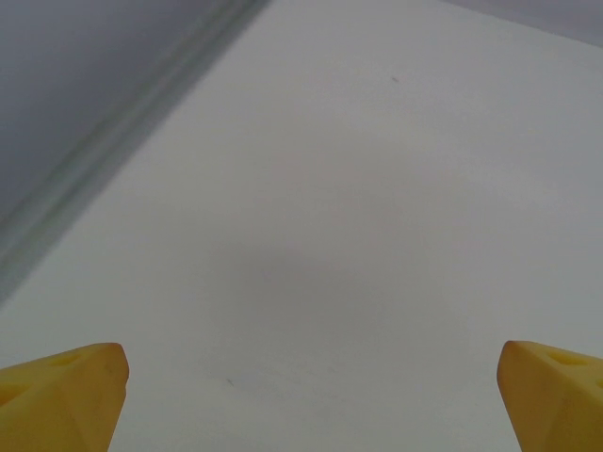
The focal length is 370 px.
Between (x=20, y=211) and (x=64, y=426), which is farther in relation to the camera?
(x=20, y=211)

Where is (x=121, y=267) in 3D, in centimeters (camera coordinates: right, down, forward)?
(-10.9, 2.6, 22.6)

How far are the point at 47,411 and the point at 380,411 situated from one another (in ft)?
0.557

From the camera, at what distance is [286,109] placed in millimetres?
304

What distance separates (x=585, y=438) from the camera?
0.216 ft

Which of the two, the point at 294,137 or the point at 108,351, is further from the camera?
the point at 294,137

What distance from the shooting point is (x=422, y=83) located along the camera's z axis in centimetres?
33.2

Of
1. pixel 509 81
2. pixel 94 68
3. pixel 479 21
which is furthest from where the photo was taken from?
pixel 479 21

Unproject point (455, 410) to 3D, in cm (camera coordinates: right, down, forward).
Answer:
(8.5, 10.0, 19.9)

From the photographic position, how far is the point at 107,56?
315 millimetres

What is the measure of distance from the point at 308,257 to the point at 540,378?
0.168 meters

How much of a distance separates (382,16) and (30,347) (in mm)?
411

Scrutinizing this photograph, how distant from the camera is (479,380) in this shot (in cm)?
20.7

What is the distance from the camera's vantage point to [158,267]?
22.8 cm

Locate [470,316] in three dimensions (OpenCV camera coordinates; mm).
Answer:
(106, 56, 226)

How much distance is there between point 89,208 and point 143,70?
5.77 inches

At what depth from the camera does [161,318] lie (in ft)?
0.698

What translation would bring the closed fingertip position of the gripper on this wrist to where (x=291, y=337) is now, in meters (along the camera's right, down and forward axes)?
(-0.006, 0.030, 0.119)

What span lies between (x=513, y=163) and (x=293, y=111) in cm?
18.1

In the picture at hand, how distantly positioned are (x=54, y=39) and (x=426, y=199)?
12.09 inches

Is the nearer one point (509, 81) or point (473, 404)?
point (473, 404)

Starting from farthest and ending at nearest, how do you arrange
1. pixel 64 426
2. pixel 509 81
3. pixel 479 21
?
pixel 479 21
pixel 509 81
pixel 64 426

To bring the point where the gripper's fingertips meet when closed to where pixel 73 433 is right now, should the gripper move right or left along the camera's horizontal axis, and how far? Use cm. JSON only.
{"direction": "left", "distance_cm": 4.8}

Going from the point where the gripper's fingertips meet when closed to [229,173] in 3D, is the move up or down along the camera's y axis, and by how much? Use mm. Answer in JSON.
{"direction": "up", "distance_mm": 72}

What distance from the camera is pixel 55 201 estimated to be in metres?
0.247

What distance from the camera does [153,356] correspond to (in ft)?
0.663

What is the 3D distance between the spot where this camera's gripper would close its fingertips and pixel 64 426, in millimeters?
53
